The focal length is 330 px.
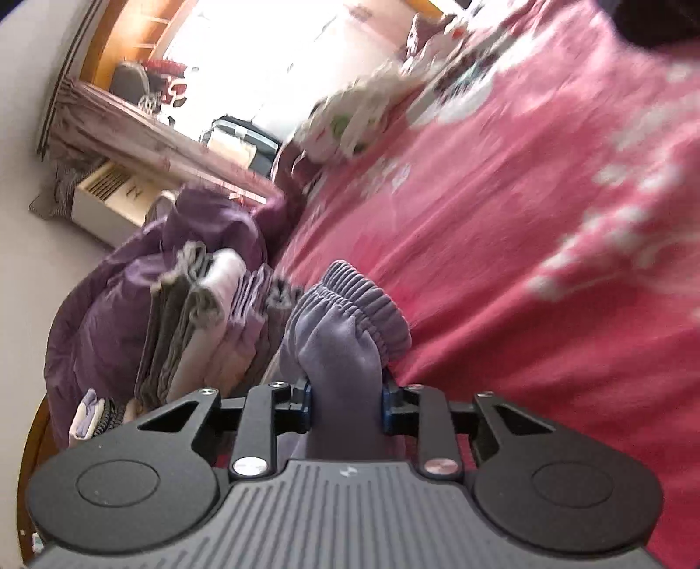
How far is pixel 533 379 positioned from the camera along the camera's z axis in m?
0.121

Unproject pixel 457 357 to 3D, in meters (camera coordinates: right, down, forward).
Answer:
(0.059, 0.033, 0.163)

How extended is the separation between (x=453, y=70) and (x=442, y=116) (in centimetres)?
12.3

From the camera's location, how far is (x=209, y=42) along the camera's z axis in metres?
2.206

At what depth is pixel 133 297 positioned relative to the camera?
0.564 metres

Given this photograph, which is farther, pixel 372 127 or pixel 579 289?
pixel 372 127

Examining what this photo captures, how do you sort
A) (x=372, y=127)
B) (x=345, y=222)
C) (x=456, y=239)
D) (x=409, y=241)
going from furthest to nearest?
1. (x=372, y=127)
2. (x=345, y=222)
3. (x=409, y=241)
4. (x=456, y=239)

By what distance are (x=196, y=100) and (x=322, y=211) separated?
2.994 m

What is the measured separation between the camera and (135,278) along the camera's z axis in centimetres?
58.6

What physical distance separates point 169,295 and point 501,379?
13.07 inches

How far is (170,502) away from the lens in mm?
41

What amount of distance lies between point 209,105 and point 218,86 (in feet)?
0.686

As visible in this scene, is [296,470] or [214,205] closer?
[296,470]

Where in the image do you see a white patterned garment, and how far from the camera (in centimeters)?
[346,123], 49.5 centimeters

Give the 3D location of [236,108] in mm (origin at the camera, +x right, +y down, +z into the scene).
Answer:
(-1061, -1800, 2625)

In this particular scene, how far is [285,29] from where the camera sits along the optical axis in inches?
88.33

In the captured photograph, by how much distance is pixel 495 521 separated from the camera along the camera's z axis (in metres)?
0.039

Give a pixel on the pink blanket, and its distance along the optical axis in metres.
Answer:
[503, 219], 0.179 metres

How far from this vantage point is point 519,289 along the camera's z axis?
0.149 metres

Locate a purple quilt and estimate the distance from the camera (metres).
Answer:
[110, 307], 0.576 metres
